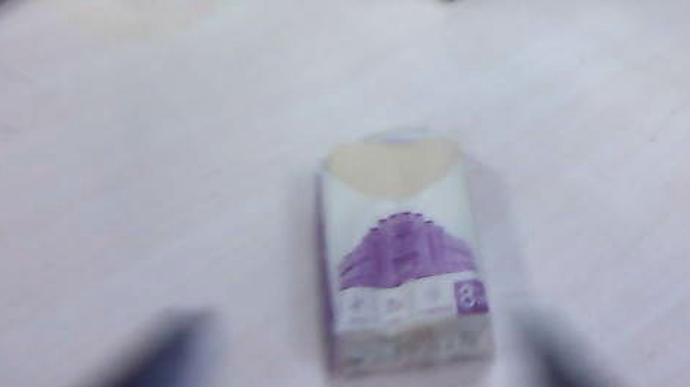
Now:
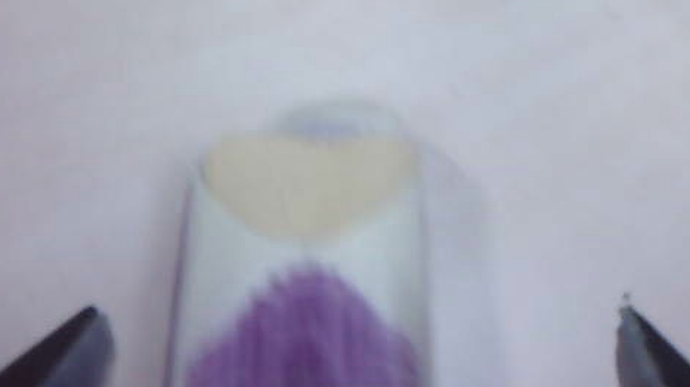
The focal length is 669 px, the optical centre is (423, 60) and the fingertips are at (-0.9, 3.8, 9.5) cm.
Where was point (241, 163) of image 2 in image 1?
[350, 158]
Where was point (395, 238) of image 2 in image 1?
[451, 190]
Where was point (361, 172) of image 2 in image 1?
[425, 157]
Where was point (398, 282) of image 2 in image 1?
[456, 213]
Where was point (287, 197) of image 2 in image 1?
[382, 174]
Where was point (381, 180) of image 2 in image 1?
[439, 161]
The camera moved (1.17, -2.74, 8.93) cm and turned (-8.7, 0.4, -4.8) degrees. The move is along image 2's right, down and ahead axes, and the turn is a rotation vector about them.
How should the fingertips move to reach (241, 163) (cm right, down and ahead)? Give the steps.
Match in image 1: (350, 158)
Lens distortion: small
Corrected for the turn = (350, 158) rotated by (8.7, -0.4, 4.8) degrees = (342, 49)
Disparity in y = 49 − 163 = -114 px
Pixels from centre = 49 − 60 = -11 px
Depth = (focal length × move down − pixels from centre × move ahead) ÷ disparity = (669 × (-2.74) − (-11) × 8.93) ÷ (-114) = (-1833.06 − (-98.23)) ÷ (-114) = -1734.83 ÷ (-114) = 15.2 cm
Right of the camera = (x − centre x) × depth ÷ focal length = (241 − 423) × 15.2 ÷ 669 = -4.1 cm
Down from the camera = (y − centre y) × depth ÷ focal length = (163 − 60) × 15.2 ÷ 669 = 2.3 cm
From the fingertips = (right, down, depth) − fingertips = (-4.1, 2.3, 15.2) − (-0.9, 3.8, 9.5) = (-3.2, -1.5, 5.7) cm
Would closing now pinch that exact spot? no
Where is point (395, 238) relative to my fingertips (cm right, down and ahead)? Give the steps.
Match in image 1: (451, 190)
Lens distortion: small
Corrected for the turn = (451, 190) rotated by (8.7, -0.4, 4.8) degrees = (439, 89)
Disparity in y = 89 − 238 = -149 px
Pixels from centre = 89 − 60 = 29 px
Depth = (focal length × move down − pixels from centre × move ahead) ÷ disparity = (669 × (-2.74) − 29 × 8.93) ÷ (-149) = (-1833.06 − 258.97) ÷ (-149) = -2092.03 ÷ (-149) = 14.0 cm
Right of the camera = (x − centre x) × depth ÷ focal length = (395 − 423) × 14.0 ÷ 669 = -0.6 cm
Down from the camera = (y − centre y) × depth ÷ focal length = (238 − 60) × 14.0 ÷ 669 = 3.7 cm
From the fingertips = (right, down, depth) − fingertips = (-0.6, 3.7, 14.0) − (-0.9, 3.8, 9.5) = (0.3, -0.1, 4.5) cm
Would closing now pinch that exact spot? no
